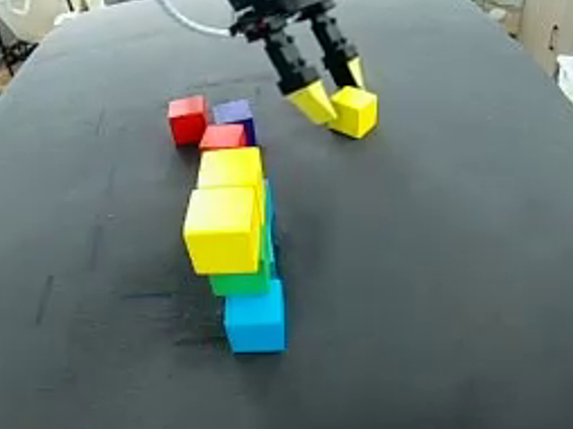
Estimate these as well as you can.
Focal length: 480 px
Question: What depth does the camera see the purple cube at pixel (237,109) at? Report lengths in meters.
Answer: around 0.376 m

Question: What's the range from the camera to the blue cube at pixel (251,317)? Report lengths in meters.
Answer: around 0.249 m

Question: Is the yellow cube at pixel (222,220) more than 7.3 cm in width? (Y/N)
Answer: N

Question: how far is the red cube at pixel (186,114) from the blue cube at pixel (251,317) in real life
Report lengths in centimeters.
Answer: around 21.5 cm

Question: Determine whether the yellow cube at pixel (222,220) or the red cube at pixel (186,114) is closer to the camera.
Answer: the yellow cube

